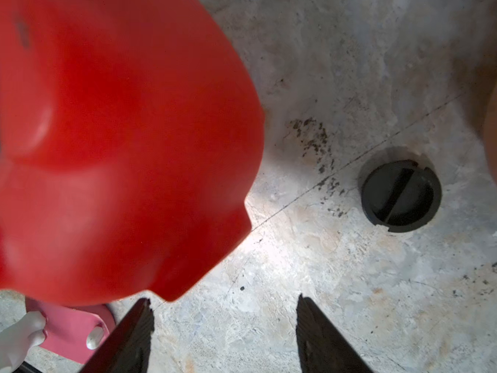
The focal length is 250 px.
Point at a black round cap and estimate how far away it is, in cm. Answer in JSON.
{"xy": [402, 193], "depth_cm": 12.7}
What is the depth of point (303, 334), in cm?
8.0
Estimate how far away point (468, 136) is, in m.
0.12
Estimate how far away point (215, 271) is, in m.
0.16
